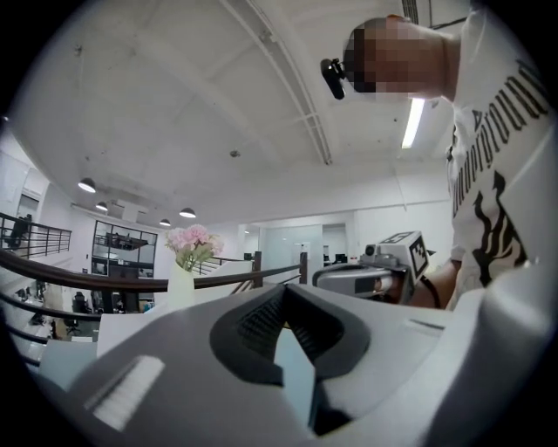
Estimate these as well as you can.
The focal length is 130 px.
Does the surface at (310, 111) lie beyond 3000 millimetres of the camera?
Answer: nope
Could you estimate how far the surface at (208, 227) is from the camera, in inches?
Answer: I'd estimate 197.7 inches.
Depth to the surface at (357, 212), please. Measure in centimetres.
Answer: Roughly 263.4 centimetres from the viewpoint.
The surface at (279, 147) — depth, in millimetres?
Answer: Maybe 2774 millimetres.
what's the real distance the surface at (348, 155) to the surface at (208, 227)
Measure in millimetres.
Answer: Around 5463 millimetres.
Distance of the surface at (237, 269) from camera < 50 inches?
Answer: nope
